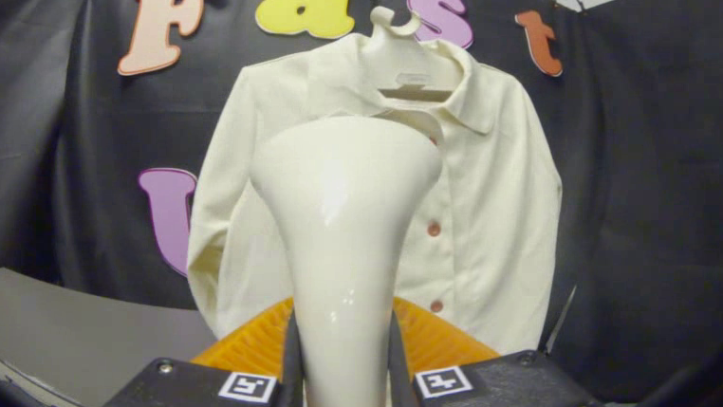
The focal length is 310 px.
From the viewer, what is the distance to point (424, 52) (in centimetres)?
33.1

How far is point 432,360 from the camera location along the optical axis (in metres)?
0.089

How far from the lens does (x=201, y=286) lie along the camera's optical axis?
10.66 inches

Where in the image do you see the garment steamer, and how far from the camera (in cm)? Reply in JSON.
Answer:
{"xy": [345, 227], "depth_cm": 11.4}

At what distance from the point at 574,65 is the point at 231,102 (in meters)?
1.070

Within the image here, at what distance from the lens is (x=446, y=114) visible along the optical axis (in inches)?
11.96

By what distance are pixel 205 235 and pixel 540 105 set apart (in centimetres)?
90.2

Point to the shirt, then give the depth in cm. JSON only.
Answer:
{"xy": [483, 209], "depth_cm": 32.3}

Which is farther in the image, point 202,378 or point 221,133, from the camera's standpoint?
point 221,133

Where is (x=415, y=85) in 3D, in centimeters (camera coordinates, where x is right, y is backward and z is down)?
(5.9, -30.9, -14.3)

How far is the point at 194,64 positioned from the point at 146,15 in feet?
0.731

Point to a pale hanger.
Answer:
[409, 62]

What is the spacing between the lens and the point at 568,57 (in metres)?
0.775

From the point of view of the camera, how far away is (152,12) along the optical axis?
0.460 metres

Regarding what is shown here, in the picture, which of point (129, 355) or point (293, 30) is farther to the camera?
point (293, 30)

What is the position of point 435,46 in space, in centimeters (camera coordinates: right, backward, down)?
(10.0, -34.7, -22.9)

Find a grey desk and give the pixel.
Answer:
[46, 331]

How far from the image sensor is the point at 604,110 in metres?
0.763

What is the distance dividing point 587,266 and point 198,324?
3.597 ft

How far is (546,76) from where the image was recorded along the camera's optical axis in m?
0.764
